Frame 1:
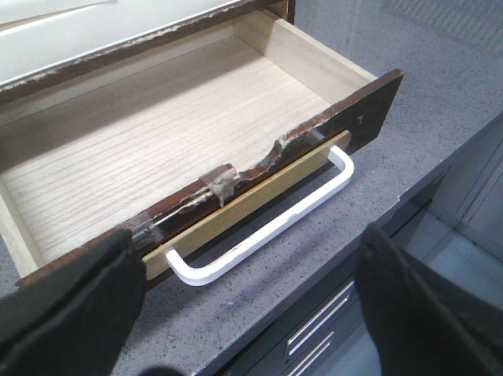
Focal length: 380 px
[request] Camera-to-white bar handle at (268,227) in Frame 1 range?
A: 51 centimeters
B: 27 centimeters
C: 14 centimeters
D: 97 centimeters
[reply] B: 27 centimeters
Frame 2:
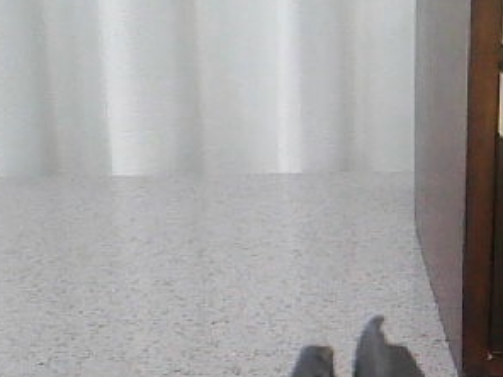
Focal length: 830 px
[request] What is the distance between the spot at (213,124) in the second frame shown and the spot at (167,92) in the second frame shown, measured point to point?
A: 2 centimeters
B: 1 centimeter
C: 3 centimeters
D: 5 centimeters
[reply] D: 5 centimeters
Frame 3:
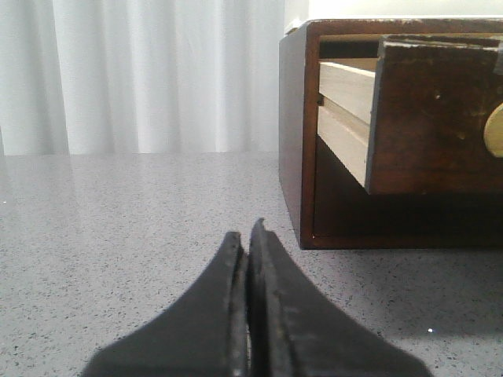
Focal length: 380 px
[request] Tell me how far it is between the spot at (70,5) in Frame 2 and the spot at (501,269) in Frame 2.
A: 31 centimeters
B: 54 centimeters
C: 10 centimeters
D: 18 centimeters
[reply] B: 54 centimeters
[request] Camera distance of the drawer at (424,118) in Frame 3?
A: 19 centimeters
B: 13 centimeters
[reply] A: 19 centimeters
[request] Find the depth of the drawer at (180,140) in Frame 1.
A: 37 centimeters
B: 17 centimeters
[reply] A: 37 centimeters
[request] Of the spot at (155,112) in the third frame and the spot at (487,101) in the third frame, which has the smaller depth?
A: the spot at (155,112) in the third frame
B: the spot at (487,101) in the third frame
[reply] B: the spot at (487,101) in the third frame
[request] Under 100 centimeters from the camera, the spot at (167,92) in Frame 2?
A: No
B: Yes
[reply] B: Yes
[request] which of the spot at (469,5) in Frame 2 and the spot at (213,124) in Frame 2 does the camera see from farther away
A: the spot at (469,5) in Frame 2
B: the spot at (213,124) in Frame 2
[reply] B: the spot at (213,124) in Frame 2
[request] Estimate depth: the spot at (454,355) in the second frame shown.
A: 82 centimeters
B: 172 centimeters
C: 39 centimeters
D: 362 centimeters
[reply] C: 39 centimeters
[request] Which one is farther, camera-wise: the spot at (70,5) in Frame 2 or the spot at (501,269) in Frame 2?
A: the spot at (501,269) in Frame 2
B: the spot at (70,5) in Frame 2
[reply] B: the spot at (70,5) in Frame 2
